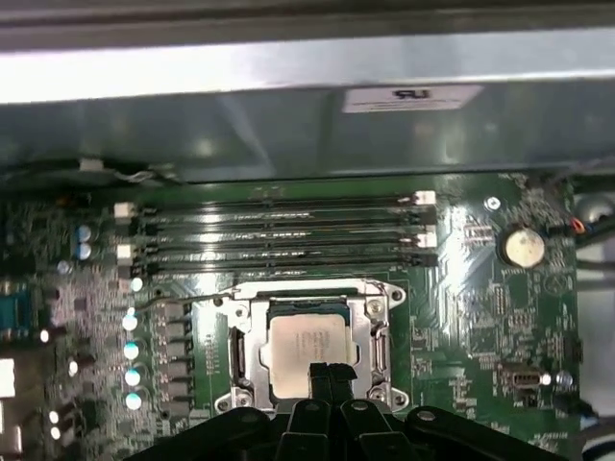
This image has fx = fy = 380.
Operator: Please give distance of the spot at pixel (262, 64) from the cpu cover seen at (309, 344). Report lengths in centimetres. No need to be exact. Don't use digits.
Robot: Sixteen centimetres
Operator: Find the distance between the spot at pixel (453, 306) and the camera. Report lengths in centimetres. No need to be exact. Don't use digits.
Robot: Twenty centimetres
Operator: the depth at the cpu cover seen at (309, 344)? Report lengths in centimetres. No need to be exact. Don't use digits.
Robot: Nineteen centimetres
